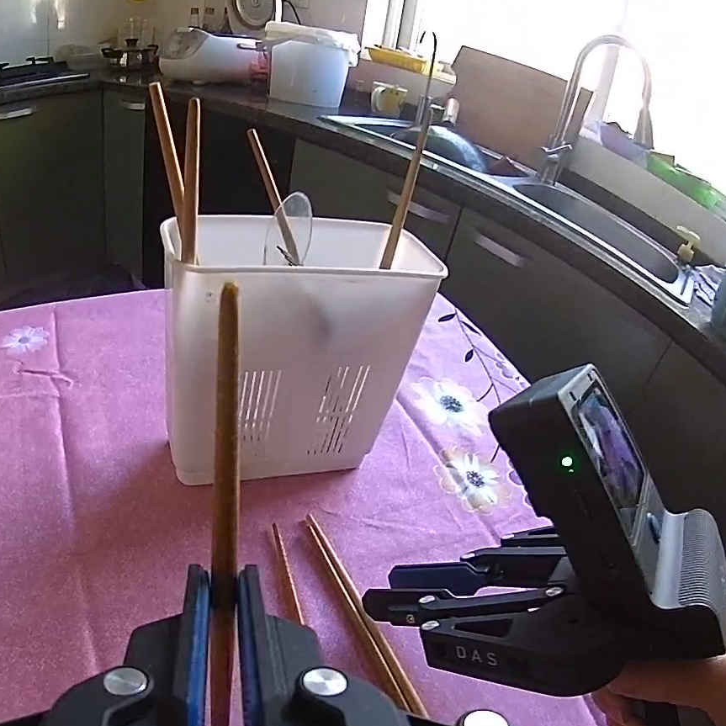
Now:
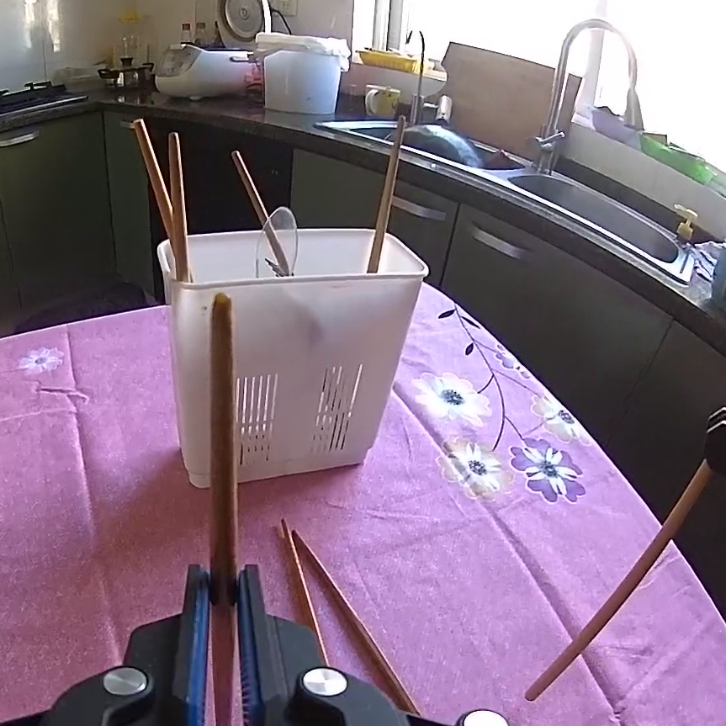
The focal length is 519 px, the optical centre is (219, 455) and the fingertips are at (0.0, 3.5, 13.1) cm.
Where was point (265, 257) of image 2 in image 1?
[276, 244]
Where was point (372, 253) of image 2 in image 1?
[386, 249]
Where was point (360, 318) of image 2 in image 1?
[373, 316]
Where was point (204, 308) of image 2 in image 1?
[210, 294]
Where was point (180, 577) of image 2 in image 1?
[166, 580]
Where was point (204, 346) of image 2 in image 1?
[208, 334]
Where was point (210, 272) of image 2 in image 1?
[217, 256]
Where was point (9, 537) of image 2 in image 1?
out of view
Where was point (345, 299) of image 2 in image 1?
[359, 295]
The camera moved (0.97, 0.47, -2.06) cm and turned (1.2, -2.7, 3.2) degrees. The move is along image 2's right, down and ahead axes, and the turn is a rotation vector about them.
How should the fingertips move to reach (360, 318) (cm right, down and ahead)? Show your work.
In image 1: (373, 316)
Lens distortion: small
Without the rotation = (373, 316) rotated by (-1.2, 2.7, -3.2) degrees = (391, 316)
Disparity in x = 391 − 360 = 31 px
Pixels from centre = 391 − 219 = 172 px
Depth = (focal length × move right − pixels from centre × move ahead) / disparity = (519 × 0.97 − 172 × (-2.06)) / 31 = (503.43 − (-354.32)) / 31 = 857.75 / 31 = 27.7 cm
Right of the camera ≈ 7.9 cm
Down from the camera ≈ -7.7 cm
From the fingertips = (right, down, depth) − fingertips = (7.9, -7.7, 27.7) − (0.0, 3.5, 13.1) = (7.9, -11.2, 14.6) cm
Is that point where the fingertips would close? no
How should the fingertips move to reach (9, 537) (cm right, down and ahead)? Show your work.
In image 1: out of view, so can't triangulate
Depth ≈ 32.3 cm
Right of the camera ≈ -14.0 cm
Down from the camera ≈ 5.5 cm
From the fingertips = (right, down, depth) − fingertips = (-14.0, 5.5, 32.3) − (0.0, 3.5, 13.1) = (-14.0, 2.0, 19.2) cm
Is that point where the fingertips would close? no
